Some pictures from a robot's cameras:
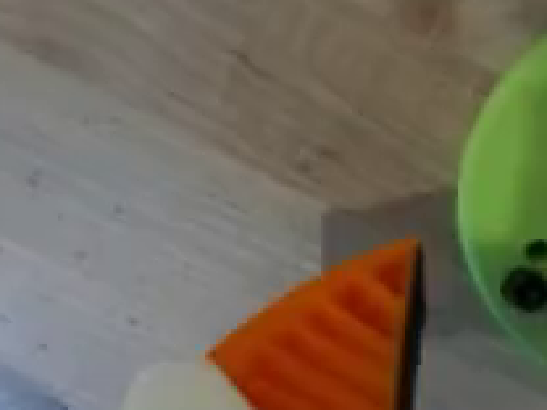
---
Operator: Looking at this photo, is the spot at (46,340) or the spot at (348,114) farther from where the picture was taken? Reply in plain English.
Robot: Of the pair the spot at (46,340) and the spot at (348,114), the one farther out is the spot at (46,340).
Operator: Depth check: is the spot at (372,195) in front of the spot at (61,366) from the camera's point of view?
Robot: yep
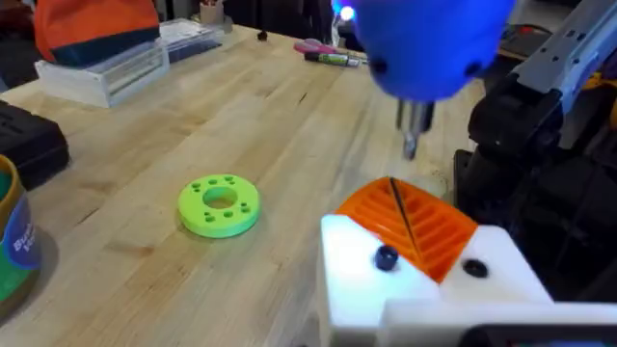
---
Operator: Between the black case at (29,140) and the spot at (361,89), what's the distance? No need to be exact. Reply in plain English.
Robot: The 3D distance between the black case at (29,140) and the spot at (361,89) comes to 56 cm.
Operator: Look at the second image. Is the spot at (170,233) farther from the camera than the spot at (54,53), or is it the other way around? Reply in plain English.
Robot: Between the spot at (170,233) and the spot at (54,53), the more distant from the lens is the spot at (54,53).
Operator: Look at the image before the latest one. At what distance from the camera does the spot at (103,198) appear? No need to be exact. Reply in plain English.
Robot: As far as I can tell, the spot at (103,198) is 25 cm from the camera.
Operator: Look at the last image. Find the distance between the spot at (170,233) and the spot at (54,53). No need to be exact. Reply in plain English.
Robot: The distance from the spot at (170,233) to the spot at (54,53) is 35 cm.
